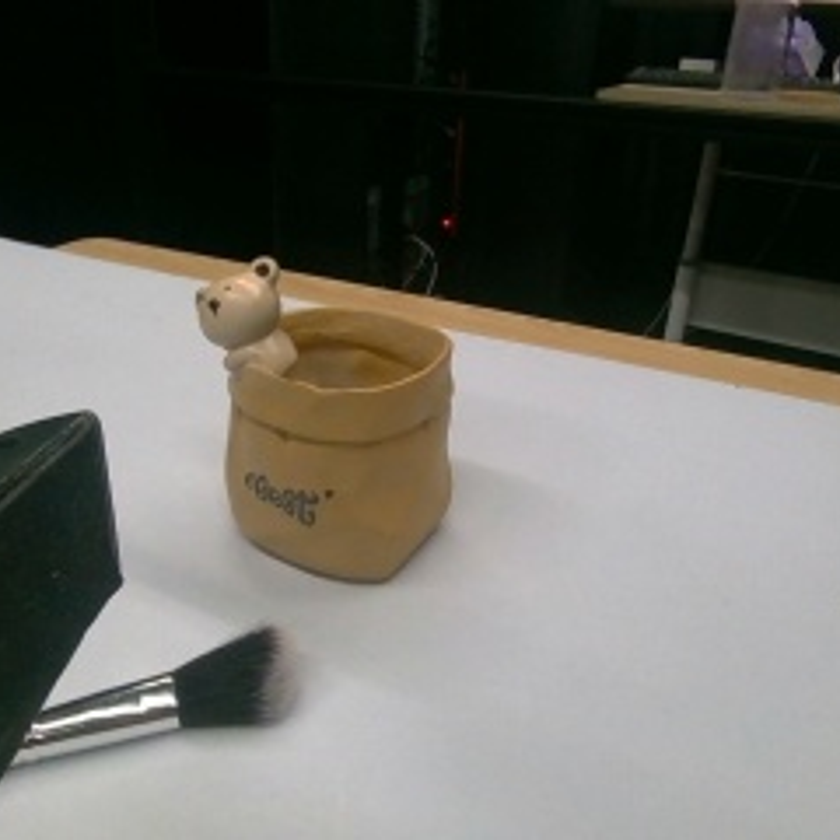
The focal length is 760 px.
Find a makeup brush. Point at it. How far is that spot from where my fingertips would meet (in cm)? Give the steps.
Where the fingertips would meet: pixel (481, 464), depth ≈ 11.2 cm
Makeup brush: pixel (229, 691), depth ≈ 21.1 cm
Ahead = object depth − fingertip depth = 21.1 − 11.2 = 9.9 cm
Right of the fingertips ≈ -6.2 cm
Down from the fingertips ≈ 6.9 cm
Distance = √(ahead² + right² + down²) = √(9.9² + (-6.2)² + 6.9²) = 13.6 cm
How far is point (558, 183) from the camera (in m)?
1.603
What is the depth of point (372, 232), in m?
1.756
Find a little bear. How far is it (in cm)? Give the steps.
Pixel: (239, 299)
Edges: (204, 329), (276, 314)
Span in the image = √((276 − 204)² + (329 − 314)²) = 74 px
Physical span ≈ 2.3 cm
Depth = focal length × physical span ÷ span in the image = 760 × 2.3 ÷ 74 = 23.6 cm
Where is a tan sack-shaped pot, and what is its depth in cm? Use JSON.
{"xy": [337, 428], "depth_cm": 23.8}
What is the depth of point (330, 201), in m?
1.596
